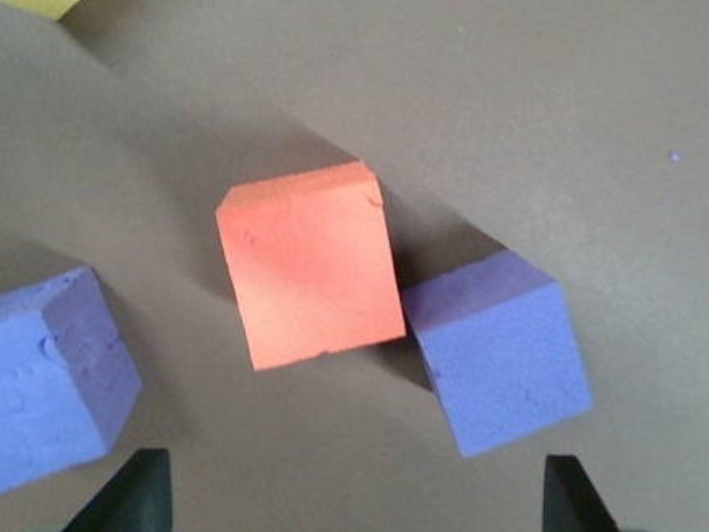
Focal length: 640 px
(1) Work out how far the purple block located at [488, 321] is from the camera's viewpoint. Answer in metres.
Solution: 0.249 m
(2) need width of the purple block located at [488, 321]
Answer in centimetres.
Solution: 5.9 cm
